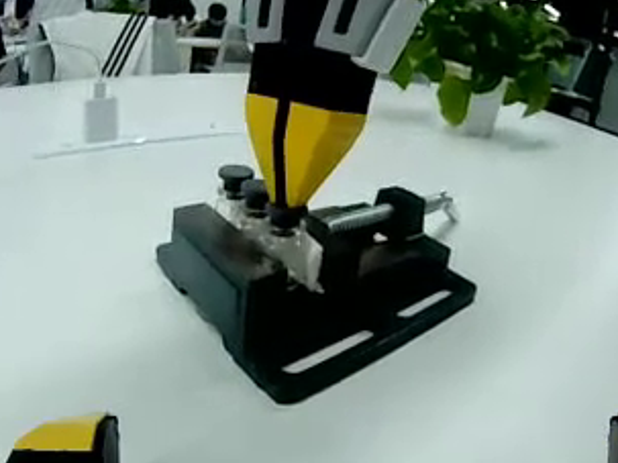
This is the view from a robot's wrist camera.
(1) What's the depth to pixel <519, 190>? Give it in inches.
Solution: 19.1 in
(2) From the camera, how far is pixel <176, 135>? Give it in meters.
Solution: 0.504 m
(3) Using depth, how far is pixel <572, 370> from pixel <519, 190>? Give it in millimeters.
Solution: 337 mm
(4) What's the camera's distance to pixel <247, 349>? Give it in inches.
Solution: 7.0 in
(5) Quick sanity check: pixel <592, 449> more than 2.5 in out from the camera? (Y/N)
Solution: Y
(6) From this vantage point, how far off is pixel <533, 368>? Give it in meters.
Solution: 0.195 m
